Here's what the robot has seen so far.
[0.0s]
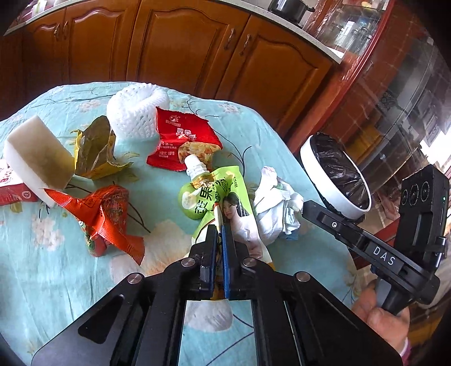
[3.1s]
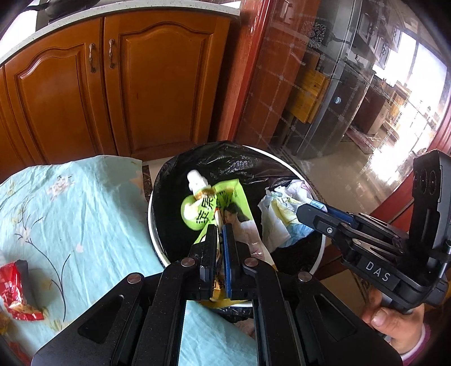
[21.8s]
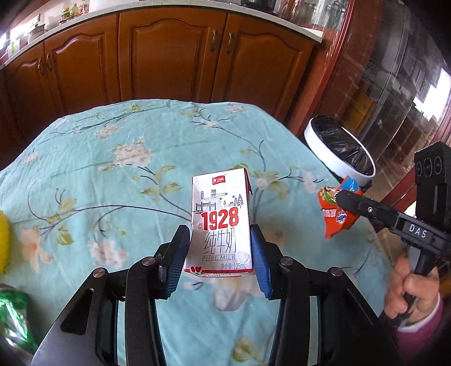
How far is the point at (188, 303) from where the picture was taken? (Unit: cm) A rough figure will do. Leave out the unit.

13

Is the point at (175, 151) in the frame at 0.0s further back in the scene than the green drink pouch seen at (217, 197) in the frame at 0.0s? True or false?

true

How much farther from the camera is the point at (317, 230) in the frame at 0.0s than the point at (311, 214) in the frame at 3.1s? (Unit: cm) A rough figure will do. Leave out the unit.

6

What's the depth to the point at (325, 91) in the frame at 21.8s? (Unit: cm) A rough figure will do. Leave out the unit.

63

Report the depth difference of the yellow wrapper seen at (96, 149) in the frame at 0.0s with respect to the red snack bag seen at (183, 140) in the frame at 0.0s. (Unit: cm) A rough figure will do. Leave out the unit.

-6

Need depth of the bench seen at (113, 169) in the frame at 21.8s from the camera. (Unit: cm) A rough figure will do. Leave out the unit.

20

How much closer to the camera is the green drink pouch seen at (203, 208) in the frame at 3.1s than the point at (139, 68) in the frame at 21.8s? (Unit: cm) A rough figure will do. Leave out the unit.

47

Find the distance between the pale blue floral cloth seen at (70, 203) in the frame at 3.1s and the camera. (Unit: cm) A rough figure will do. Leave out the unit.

17

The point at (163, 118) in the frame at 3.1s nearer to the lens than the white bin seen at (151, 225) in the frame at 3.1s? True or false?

false

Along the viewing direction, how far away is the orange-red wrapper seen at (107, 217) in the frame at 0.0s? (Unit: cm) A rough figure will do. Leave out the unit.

9

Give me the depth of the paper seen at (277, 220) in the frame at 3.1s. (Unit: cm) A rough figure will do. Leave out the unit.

16

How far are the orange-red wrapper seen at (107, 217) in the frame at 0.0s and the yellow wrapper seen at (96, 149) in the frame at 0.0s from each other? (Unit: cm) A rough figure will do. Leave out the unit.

7

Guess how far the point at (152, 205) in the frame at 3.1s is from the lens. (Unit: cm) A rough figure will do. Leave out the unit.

16

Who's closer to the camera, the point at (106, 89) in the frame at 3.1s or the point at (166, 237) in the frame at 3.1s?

point at (166, 237) in the frame at 3.1s

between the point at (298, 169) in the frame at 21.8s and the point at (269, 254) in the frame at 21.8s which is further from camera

point at (298, 169) in the frame at 21.8s

